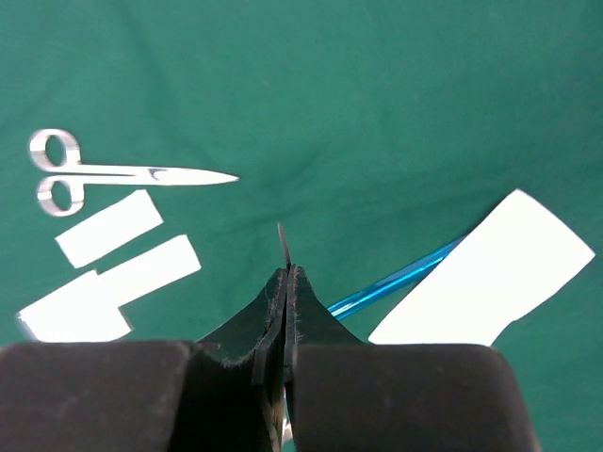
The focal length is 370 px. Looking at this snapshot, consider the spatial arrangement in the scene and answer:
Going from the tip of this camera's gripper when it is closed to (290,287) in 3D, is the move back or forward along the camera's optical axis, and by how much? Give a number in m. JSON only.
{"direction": "back", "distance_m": 0.030}

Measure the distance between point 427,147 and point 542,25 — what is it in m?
0.08

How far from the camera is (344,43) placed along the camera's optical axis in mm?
194

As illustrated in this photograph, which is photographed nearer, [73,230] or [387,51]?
[387,51]

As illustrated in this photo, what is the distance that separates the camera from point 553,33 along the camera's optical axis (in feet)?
0.58

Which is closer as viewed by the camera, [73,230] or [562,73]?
[562,73]

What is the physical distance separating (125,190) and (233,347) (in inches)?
7.31

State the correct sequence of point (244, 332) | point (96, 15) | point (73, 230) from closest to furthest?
1. point (244, 332)
2. point (96, 15)
3. point (73, 230)

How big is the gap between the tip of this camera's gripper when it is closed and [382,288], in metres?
0.08

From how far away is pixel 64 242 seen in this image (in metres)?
0.24

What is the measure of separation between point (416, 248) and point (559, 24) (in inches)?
5.05

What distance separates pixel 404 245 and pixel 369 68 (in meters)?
0.10

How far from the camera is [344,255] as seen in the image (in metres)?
0.22

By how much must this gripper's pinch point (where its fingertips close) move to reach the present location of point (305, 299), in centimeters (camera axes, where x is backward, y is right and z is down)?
(4.2, 0.6, 0.1)

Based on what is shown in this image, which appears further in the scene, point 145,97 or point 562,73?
point 145,97

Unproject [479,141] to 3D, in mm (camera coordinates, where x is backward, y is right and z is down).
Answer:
(-193, 92, -45)

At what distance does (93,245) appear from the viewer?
23.8 cm

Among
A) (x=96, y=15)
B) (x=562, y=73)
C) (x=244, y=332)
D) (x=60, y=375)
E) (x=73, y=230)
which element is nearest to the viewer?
(x=60, y=375)

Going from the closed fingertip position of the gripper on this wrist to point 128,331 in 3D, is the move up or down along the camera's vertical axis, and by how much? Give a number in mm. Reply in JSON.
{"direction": "down", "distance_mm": 50}

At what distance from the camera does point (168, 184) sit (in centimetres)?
22.2

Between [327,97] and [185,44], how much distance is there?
0.277 ft

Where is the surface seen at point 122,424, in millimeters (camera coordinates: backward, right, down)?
(-30, -15, 16)

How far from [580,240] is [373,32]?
0.494ft

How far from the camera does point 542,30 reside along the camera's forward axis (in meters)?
0.18

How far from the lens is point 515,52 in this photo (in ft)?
0.60

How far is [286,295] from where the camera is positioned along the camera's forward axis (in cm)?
11.2

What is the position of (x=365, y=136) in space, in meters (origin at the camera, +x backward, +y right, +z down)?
(-0.202, 0.033, -0.050)
